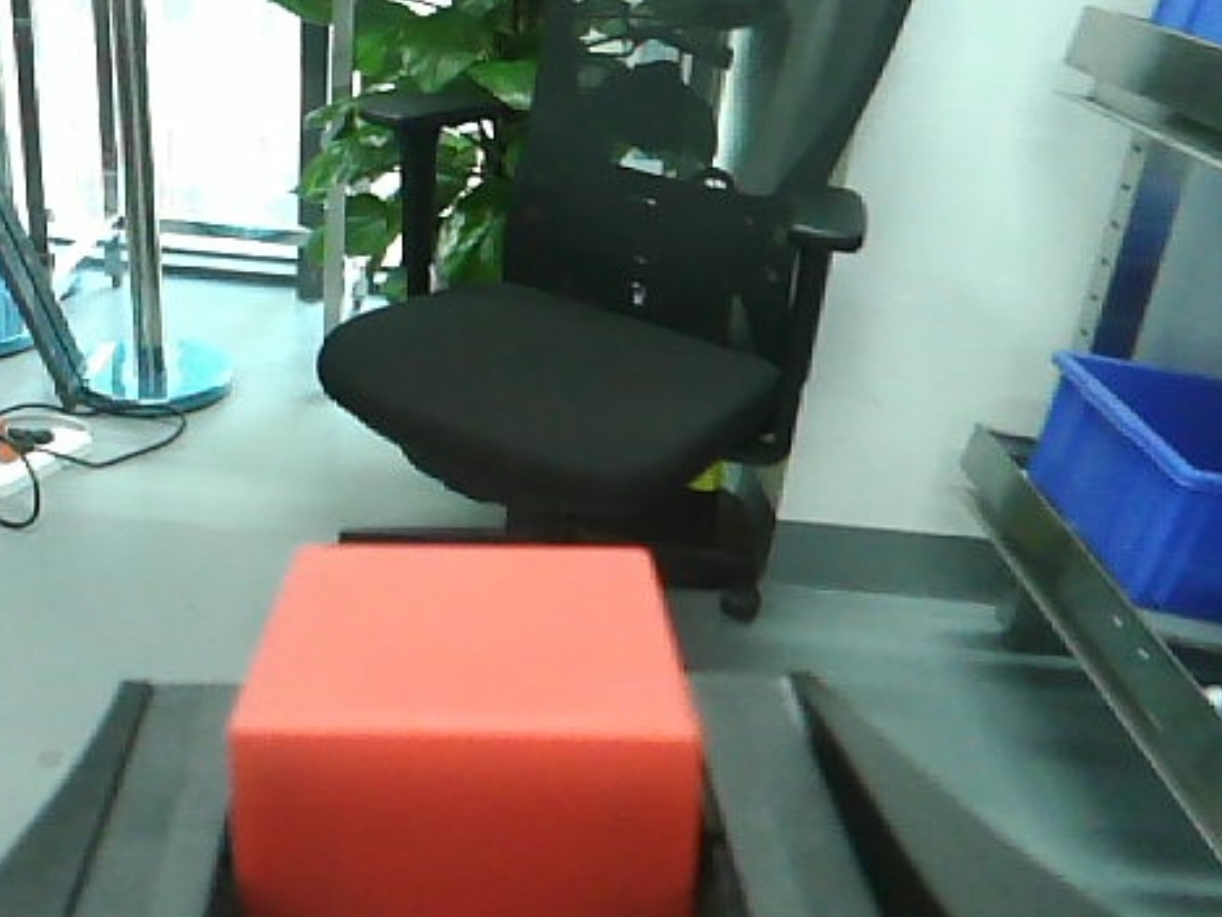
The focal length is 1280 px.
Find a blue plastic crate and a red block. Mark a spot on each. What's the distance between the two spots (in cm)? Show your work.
Blue plastic crate: pixel (1163, 466), depth ≈ 130.5 cm
Red block: pixel (466, 740), depth ≈ 8.1 cm
Gap across the image ≈ 72.0 cm
Depth gap = 130.5 - 8.1 = 122.4 cm
Distance = √(gap across the image² + depth gap²) = √(72.0² + 122.4²) = 142.0 cm
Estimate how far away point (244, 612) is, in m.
1.811
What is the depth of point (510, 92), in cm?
191.3
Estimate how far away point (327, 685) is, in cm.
8.6
